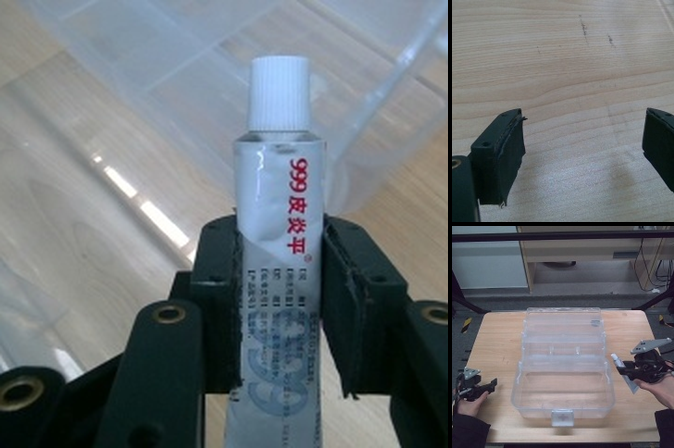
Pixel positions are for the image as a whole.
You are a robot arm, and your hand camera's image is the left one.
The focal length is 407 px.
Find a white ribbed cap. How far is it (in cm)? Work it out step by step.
Pixel: (279, 90)
Edges: (279, 56), (279, 129)
Span in the image = 129 - 56 = 73 px
True span ~ 1.7 cm
Distance = focal length * true span / span in the image = 407 * 1.7 / 73 = 9.5 cm
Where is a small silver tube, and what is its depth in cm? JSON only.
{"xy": [277, 253], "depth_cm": 9.2}
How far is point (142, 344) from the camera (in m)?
0.06
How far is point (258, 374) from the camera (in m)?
0.09
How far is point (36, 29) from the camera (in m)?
0.40
